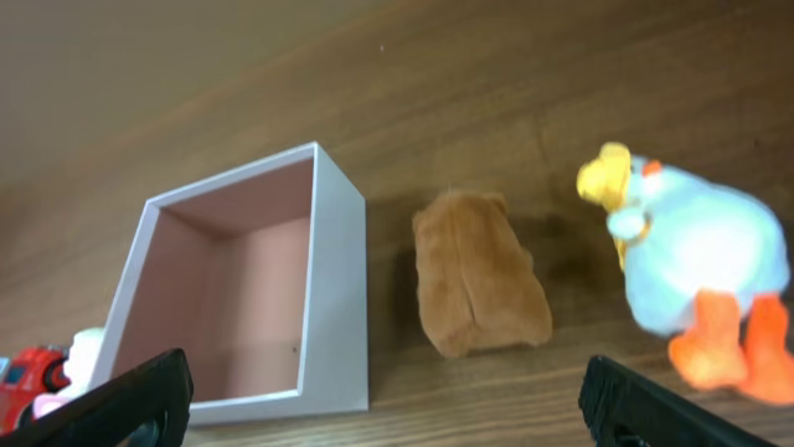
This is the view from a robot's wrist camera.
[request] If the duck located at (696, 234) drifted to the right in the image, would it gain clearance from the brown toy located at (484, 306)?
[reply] Yes
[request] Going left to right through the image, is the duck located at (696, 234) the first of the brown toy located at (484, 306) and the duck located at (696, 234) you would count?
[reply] No
